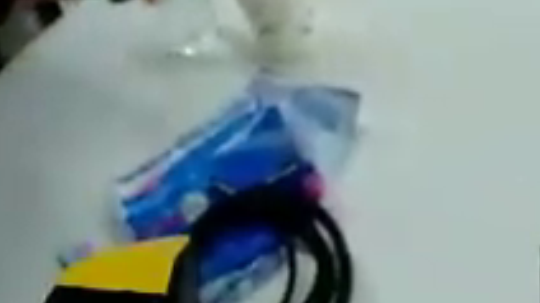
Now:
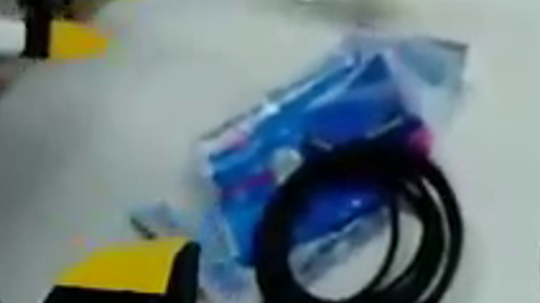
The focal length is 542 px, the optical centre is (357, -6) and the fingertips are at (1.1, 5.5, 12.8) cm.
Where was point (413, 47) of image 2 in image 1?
[310, 95]
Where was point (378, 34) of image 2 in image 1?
[279, 80]
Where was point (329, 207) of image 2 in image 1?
[234, 248]
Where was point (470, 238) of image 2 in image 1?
[359, 276]
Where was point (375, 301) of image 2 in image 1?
out of view
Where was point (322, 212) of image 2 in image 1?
[227, 252]
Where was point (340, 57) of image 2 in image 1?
[244, 102]
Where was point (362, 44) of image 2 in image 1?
[264, 91]
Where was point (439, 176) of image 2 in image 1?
[329, 220]
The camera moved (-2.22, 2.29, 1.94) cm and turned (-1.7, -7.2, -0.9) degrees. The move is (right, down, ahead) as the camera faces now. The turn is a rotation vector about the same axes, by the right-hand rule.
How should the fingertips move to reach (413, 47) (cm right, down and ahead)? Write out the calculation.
Match in image 1: (310, 95)
Lens distortion: small
Without the rotation = (310, 95) rotated by (1.7, 7.2, 0.9) degrees = (377, 78)
Shift in x = 377 - 413 = -36 px
Pixels from centre = 377 - 357 = 20 px
Depth = (focal length × move right - pixels from centre × move ahead) / shift = (542 × (-2.22) - 20 × 1.94) / (-36) = (-1203.24 - 38.8) / (-36) = -1242.04 / (-36) = 34.5 cm
Right of the camera = (x - centre x) × depth / focal length = (413 - 357) × 34.5 / 542 = 3.6 cm
Down from the camera = (y - centre y) × depth / focal length = (47 - (-6)) × 34.5 / 542 = 3.4 cm
Offset = (right, down, depth) - fingertips = (3.6, 3.4, 34.5) - (1.1, 5.5, 12.8) = (2.5, -2.1, 21.7) cm
Would closing now pinch that exact spot? no
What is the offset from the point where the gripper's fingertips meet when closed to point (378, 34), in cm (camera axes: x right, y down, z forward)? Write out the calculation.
Match in image 1: (279, 80)
Lens distortion: small
Without the rotation = (279, 80) rotated by (1.7, 7.2, 0.9) degrees = (347, 62)
Shift in x = 347 - 378 = -31 px
Pixels from centre = 347 - 357 = -10 px
Depth = (focal length × move right - pixels from centre × move ahead) / shift = (542 × (-2.22) - (-10) × 1.94) / (-31) = (-1203.24 - (-19.4)) / (-31) = -1183.84 / (-31) = 38.2 cm
Right of the camera = (x - centre x) × depth / focal length = (378 - 357) × 38.2 / 542 = 1.5 cm
Down from the camera = (y - centre y) × depth / focal length = (34 - (-6)) × 38.2 / 542 = 2.8 cm
Offset = (right, down, depth) - fingertips = (1.5, 2.8, 38.2) - (1.1, 5.5, 12.8) = (0.4, -2.7, 25.4) cm
Would closing now pinch that exact spot? no
